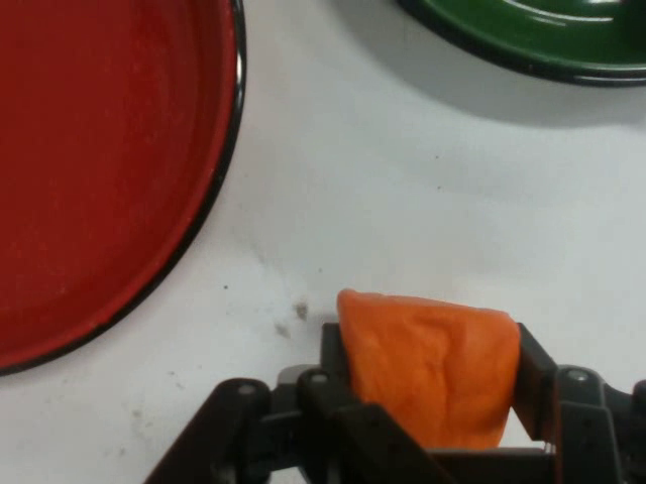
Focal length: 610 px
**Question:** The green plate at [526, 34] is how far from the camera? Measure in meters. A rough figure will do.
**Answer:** 0.22 meters

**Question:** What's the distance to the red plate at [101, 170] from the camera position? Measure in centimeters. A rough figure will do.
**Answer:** 25 centimeters

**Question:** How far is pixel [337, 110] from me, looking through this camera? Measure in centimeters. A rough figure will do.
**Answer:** 24 centimeters

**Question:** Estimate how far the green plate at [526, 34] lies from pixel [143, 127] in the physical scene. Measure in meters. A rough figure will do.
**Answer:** 0.15 meters

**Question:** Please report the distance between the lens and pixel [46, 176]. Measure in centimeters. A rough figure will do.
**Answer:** 25 centimeters

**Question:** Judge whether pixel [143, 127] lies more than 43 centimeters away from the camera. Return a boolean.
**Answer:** false

